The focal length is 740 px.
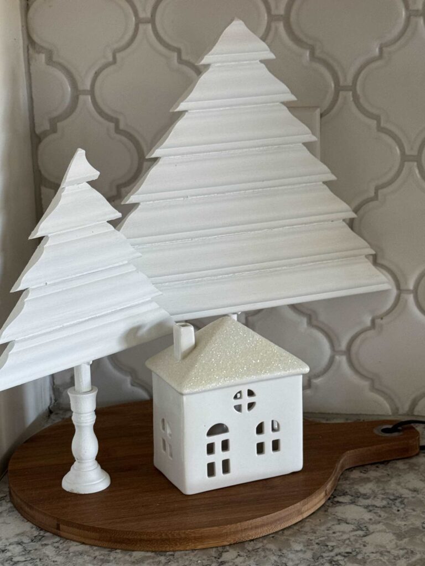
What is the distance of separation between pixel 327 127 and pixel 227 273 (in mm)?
222

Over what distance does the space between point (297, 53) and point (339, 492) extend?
0.50m

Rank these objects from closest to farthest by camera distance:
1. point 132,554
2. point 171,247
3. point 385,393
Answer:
point 132,554
point 171,247
point 385,393

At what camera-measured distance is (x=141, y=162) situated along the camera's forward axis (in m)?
0.89

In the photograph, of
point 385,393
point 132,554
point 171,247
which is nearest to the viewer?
point 132,554

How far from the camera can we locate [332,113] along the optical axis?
0.87m

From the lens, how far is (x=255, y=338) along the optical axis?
2.39 feet

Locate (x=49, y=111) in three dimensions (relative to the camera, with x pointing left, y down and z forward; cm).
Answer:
(20, -21, 89)

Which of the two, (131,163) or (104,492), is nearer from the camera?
(104,492)

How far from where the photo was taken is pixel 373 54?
85cm

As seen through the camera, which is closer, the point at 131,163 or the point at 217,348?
the point at 217,348

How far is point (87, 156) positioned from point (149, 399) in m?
0.32

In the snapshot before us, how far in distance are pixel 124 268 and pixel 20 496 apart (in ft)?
0.81

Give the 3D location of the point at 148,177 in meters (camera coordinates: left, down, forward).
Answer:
(0.07, -0.11, 0.76)

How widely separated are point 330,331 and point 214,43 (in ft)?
1.22

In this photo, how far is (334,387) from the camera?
3.06 feet

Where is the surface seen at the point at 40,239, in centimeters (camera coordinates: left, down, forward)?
(22, -6, 92)

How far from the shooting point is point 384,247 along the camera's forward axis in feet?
2.92

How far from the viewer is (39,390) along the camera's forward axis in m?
0.92

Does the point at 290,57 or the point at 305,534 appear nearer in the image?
the point at 305,534

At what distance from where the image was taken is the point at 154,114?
0.88 meters

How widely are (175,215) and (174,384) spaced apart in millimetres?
188

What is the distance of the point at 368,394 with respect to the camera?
93cm
